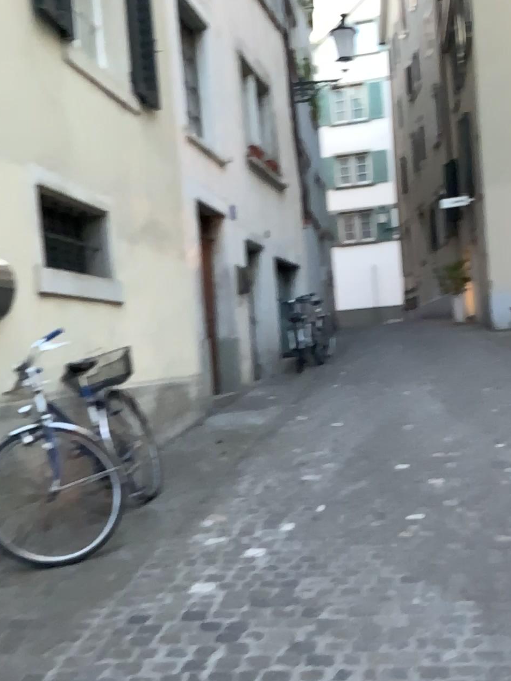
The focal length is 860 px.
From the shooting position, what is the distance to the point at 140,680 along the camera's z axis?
2.79 metres

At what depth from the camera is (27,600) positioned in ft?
11.7

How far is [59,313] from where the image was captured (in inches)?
197

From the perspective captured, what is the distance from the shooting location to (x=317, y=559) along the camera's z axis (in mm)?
3779

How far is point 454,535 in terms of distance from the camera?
156 inches

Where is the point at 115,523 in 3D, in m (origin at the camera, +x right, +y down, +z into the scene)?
(-0.72, 0.94, 4.44)

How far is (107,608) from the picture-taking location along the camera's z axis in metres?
3.41

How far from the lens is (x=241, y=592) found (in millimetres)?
3474

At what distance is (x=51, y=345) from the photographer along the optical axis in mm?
4578

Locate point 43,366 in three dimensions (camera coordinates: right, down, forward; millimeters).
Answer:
(-1084, 134, 4458)

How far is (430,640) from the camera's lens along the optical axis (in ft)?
9.46
